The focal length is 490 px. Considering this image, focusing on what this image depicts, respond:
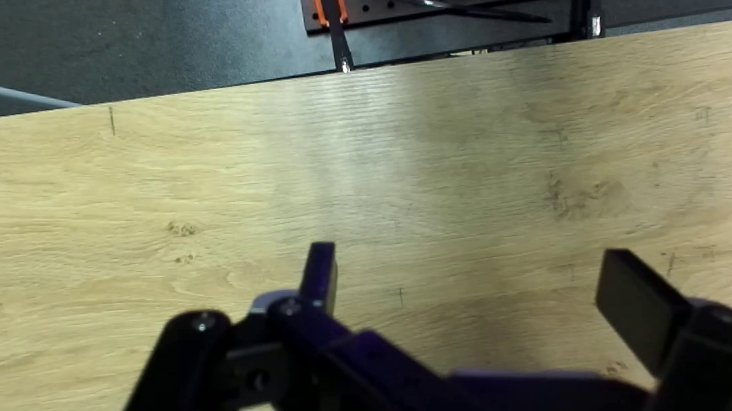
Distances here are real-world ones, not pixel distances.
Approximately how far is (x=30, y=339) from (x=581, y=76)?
1.779ft

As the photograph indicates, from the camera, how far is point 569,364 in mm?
444

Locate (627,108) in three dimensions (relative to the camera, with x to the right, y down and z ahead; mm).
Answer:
(225, -84, 430)

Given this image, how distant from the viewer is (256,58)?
128.8cm

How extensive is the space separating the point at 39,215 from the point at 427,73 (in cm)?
36.4

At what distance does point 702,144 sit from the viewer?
431 mm

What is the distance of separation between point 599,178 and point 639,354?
332 mm

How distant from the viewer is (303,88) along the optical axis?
433mm

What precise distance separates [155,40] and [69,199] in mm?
991

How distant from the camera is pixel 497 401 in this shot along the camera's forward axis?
87 millimetres

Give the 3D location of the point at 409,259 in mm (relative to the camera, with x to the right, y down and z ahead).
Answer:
(38, 48, 438)

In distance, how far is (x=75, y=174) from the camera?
43.7cm

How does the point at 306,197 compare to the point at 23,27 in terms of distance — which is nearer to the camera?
the point at 306,197

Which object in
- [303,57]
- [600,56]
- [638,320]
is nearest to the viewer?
[638,320]

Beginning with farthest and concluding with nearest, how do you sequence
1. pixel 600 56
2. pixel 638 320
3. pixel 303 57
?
pixel 303 57 → pixel 600 56 → pixel 638 320

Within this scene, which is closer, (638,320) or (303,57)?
(638,320)

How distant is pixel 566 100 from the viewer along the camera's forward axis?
0.430m

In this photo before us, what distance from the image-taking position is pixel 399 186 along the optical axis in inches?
17.17

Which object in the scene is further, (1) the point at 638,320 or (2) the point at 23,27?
(2) the point at 23,27

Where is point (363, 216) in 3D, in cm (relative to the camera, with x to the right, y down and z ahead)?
(-0.2, 1.0, 43.7)

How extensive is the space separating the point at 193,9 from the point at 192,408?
1.378 meters

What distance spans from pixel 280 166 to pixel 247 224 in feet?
0.194

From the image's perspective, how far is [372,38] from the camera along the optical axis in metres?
1.184
